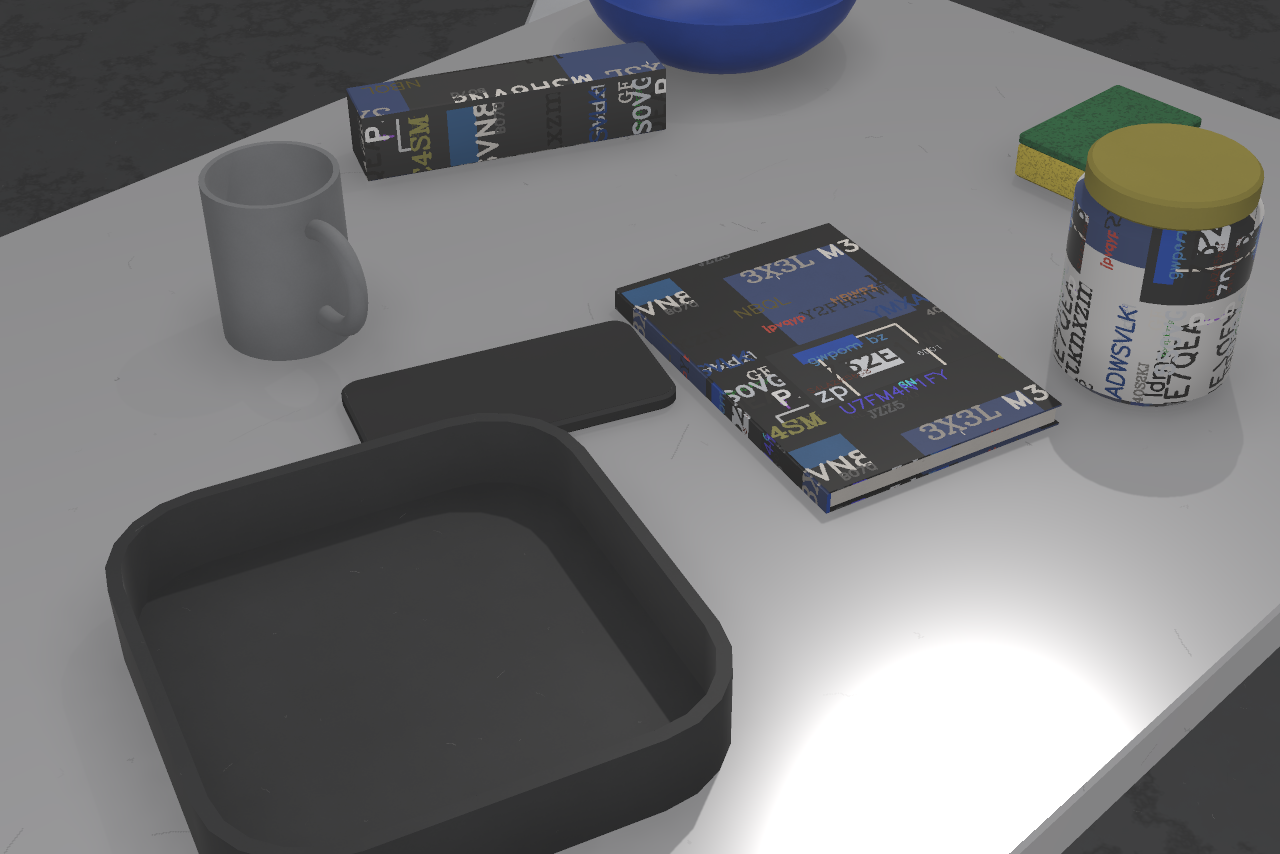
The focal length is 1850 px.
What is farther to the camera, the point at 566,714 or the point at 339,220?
the point at 339,220

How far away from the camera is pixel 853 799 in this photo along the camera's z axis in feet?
2.268

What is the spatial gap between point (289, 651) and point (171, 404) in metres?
0.196

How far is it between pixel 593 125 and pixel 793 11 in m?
0.207

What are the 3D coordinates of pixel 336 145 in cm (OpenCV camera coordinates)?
(-18.2, -16.9, 110.8)

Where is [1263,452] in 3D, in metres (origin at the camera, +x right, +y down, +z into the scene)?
(0.290, 0.012, 0.860)

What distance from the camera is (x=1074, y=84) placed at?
1166mm

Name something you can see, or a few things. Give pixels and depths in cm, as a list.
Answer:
- book (834, 364): 89.9 cm
- tray (420, 650): 75.3 cm

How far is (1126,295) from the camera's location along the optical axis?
85.2cm

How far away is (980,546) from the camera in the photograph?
0.807 metres

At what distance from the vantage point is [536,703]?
0.729 meters

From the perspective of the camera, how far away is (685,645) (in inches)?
29.09

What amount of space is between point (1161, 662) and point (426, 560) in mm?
309

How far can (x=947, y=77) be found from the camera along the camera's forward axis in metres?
1.175

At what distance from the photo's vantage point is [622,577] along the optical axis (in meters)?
0.787

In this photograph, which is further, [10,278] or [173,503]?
[10,278]

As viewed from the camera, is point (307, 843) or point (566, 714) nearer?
point (307, 843)

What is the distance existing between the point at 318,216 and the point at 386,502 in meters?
0.156
